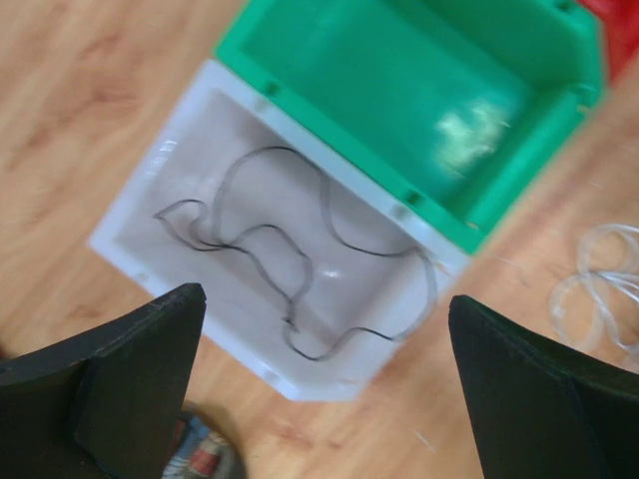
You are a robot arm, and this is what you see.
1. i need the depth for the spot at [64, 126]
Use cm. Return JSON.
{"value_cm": 30.9}
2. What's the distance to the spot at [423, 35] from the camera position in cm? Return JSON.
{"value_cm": 27.6}
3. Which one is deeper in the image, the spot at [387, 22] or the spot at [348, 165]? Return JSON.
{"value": "spot at [387, 22]"}
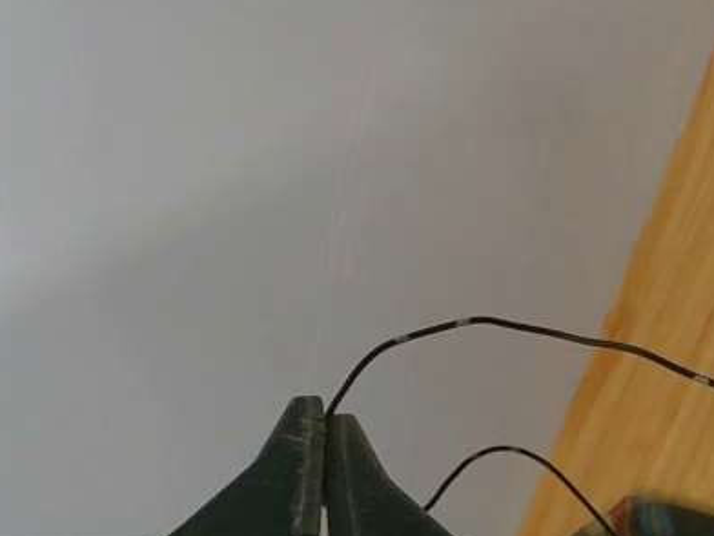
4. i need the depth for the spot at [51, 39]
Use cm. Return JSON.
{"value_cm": 42.7}
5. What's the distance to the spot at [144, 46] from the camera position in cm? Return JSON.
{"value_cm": 44.1}
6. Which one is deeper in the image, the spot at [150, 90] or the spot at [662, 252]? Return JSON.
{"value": "spot at [662, 252]"}
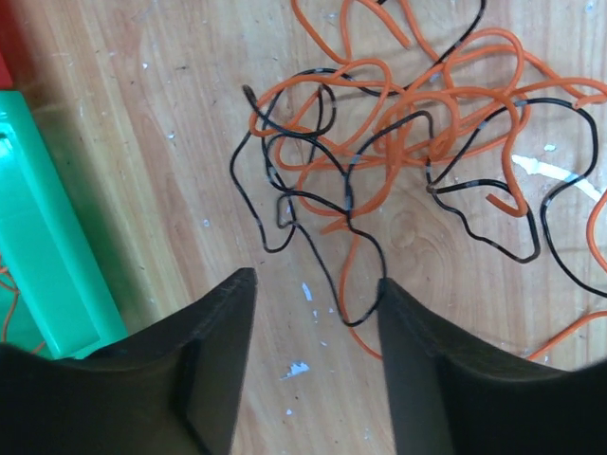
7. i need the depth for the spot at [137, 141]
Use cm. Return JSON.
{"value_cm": 18.2}
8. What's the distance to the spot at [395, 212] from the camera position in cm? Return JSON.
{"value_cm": 15.8}
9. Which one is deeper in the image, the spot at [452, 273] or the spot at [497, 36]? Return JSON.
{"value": "spot at [452, 273]"}
